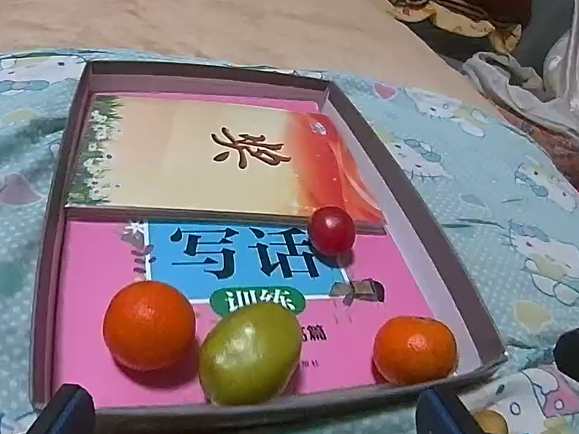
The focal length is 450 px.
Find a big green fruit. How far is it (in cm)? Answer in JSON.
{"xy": [249, 354], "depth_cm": 17.5}
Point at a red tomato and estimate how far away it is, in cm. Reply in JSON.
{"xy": [331, 230], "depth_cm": 26.0}
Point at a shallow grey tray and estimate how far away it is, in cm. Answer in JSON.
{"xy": [205, 71], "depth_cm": 36.8}
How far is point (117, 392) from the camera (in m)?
0.184
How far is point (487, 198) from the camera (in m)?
0.379
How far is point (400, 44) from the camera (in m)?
0.697
